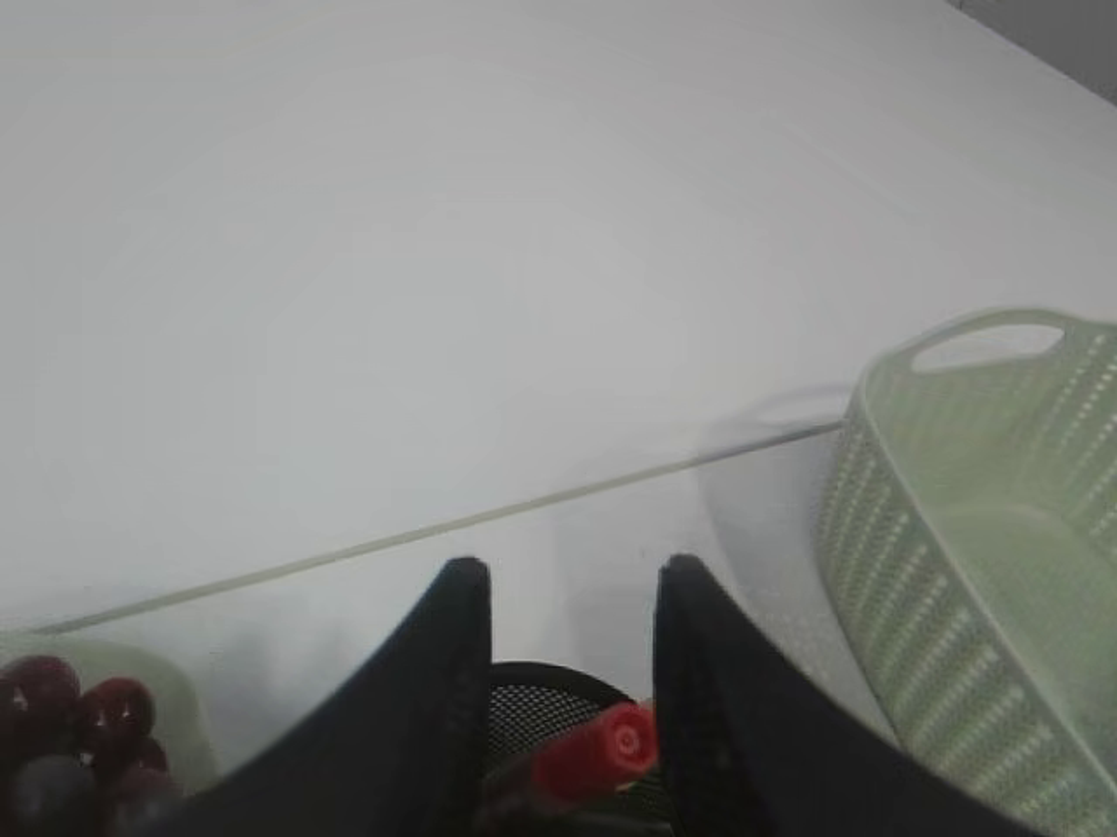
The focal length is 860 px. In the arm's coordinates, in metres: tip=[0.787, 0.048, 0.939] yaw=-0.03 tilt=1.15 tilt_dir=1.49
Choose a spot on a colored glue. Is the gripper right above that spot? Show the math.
Colored glue: at (594, 755)
Where the gripper would land: (527, 807)
Error right in the picture ≈ 0.011 m
Error up in the picture ≈ 0.002 m
Picture right, in the arm's axes = (cos(yaw), sin(yaw)) = (cos(-0.03), sin(-0.03)) = (1.000, -0.030)
Picture up, in the arm's axes = (-sin(yaw), cos(yaw)) = (0.030, 1.000)
Move = error right × picture right + error up × picture up = 0.011 × (1.000, -0.030) + 0.002 × (0.030, 1.000) = (0.011, 0.002) m
New position = tip + move = (0.787, 0.048) + (0.011, 0.002) = (0.798, 0.050) m
Distance to move = √(0.011² + 0.002²) = 0.011 m
Lined up (within 0.02 m)? 0.011 < 0.02, so yes
